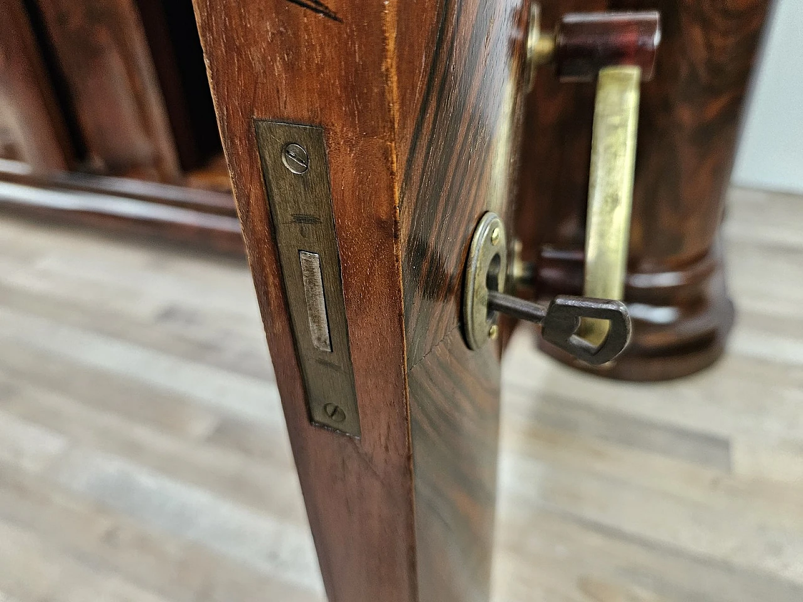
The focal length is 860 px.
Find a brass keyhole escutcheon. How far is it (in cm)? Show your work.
Pixel: (483, 278)
Edges: (473, 347), (492, 211)
Size in the image = sqrt((492 - 473)**2 + (347 - 211)**2) = 137 px
Actual size ~ 3.6 cm
Depth = focal length * actual size / size in the image = 860 * 3.6 / 137 = 22.6 cm
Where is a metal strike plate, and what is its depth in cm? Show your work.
Pixel: (310, 266)
Edges: (286, 125), (339, 430)
Size in the image = sqrt((339 - 286)**2 + (430 - 125)**2) = 310 px
Actual size ~ 6.8 cm
Depth = focal length * actual size / size in the image = 860 * 6.8 / 310 = 18.9 cm
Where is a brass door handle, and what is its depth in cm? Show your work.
Pixel: (613, 132)
Edges: (601, 14), (603, 342)
Size in the image = sqrt((603 - 601)**2 + (342 - 14)**2) = 328 px
Actual size ~ 9.4 cm
Depth = focal length * actual size / size in the image = 860 * 9.4 / 328 = 24.6 cm
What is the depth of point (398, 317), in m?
0.187
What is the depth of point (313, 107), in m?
0.170
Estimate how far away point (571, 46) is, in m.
0.242
